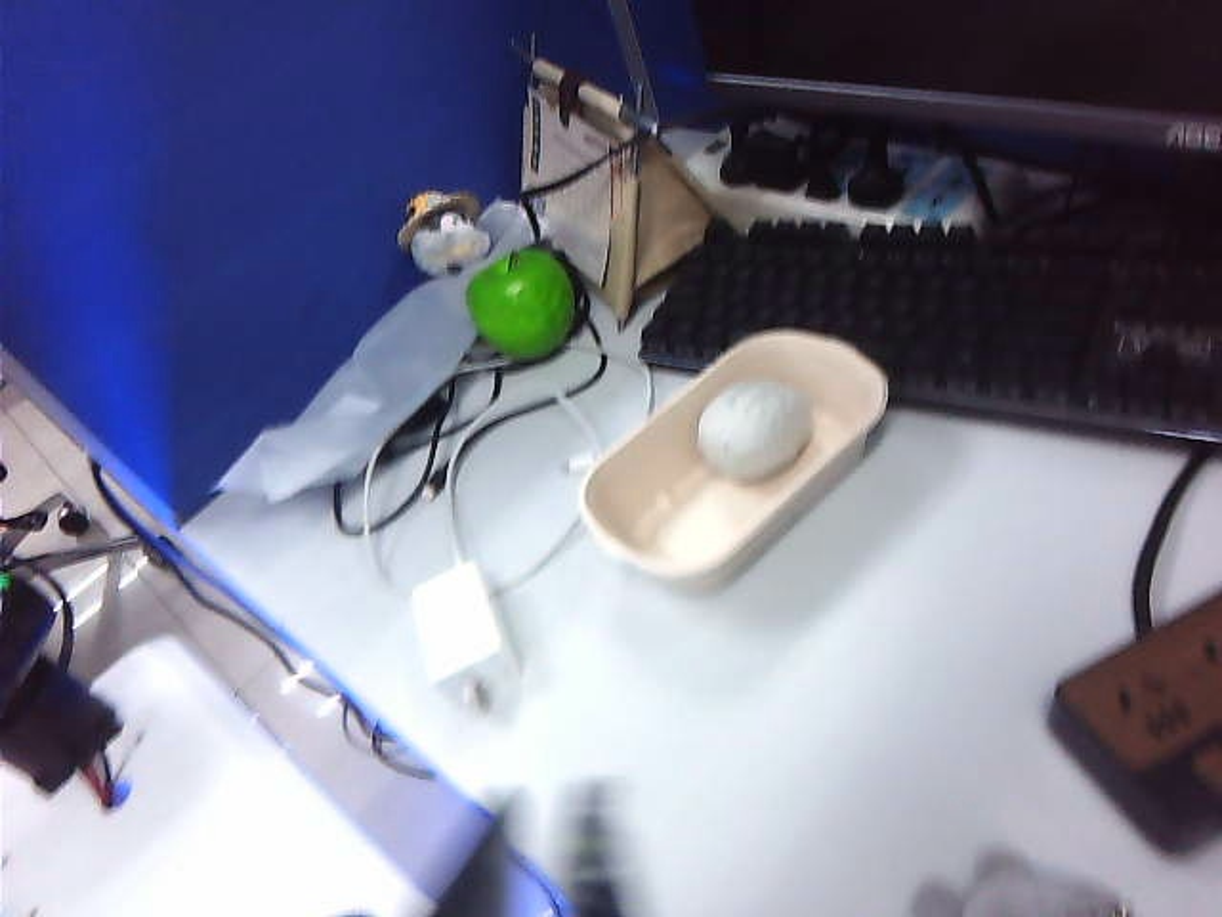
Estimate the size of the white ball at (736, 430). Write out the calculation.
Physical size ≈ 6.6 cm
Opposite edges: (697, 430), (810, 430)
Apparent size = 810 - 697 = 113 px
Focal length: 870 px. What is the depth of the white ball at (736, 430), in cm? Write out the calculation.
Distance = focal length · physical size / apparent size = 870 · 6.6 / 113 = 50.8 cm
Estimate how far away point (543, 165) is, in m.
0.736
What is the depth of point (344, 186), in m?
0.692
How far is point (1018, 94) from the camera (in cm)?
46.2
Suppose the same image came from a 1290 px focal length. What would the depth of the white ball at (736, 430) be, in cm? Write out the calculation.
Distance = focal length · physical size / apparent size = 1290 · 6.6 / 113 = 75.3 cm
